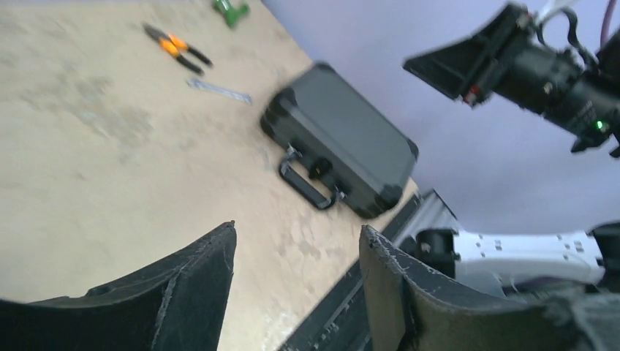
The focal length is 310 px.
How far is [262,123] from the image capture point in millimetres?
639

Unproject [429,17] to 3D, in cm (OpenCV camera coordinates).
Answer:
(25.2, -35.2, 68.5)

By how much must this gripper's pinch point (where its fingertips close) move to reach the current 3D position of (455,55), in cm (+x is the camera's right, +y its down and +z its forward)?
(15.9, -15.7, 18.8)

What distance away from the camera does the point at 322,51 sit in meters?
0.879

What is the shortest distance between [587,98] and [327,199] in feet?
1.410

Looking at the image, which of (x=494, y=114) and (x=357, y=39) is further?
(x=357, y=39)

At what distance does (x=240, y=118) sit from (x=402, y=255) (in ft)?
1.933

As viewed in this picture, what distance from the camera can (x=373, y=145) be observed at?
656mm

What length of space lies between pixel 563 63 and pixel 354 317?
462 mm

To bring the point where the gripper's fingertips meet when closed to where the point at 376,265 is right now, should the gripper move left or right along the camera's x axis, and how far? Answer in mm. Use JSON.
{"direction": "right", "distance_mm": 29}

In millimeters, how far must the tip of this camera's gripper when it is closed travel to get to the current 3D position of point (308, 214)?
466

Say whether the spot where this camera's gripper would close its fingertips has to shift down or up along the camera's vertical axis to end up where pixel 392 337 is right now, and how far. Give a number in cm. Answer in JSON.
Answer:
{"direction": "down", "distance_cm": 2.0}

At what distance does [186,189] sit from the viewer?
1.671 feet

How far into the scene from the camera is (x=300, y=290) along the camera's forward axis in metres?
0.524

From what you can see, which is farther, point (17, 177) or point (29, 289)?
point (17, 177)

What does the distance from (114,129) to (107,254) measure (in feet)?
0.667

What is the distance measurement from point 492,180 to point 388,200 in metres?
0.318

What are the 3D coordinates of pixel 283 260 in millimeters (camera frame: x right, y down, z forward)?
(-54, 140, 536)

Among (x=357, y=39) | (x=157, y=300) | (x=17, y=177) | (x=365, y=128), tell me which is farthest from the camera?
(x=357, y=39)

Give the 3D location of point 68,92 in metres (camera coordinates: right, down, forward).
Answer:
(-0.387, -0.135, 0.488)

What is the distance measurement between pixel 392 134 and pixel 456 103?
0.551ft

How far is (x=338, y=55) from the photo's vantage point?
0.854 meters

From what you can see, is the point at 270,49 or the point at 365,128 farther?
the point at 270,49

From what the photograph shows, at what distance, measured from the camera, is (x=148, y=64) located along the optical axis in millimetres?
591

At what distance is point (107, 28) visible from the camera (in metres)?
0.583

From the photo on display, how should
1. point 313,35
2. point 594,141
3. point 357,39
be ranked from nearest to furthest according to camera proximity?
point 594,141 → point 357,39 → point 313,35

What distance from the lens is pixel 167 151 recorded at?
52.4 centimetres
